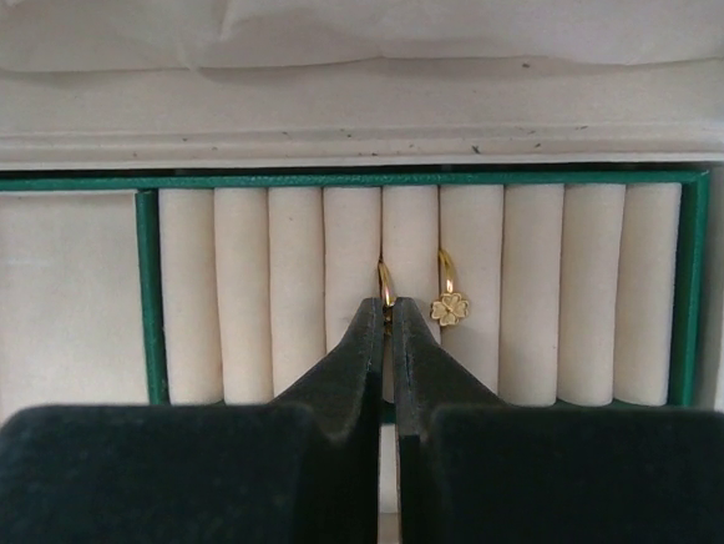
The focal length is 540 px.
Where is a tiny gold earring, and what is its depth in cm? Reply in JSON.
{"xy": [451, 303], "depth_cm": 14.4}
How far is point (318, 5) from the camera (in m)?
0.10
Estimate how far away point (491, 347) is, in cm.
14.9
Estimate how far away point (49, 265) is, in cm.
16.2
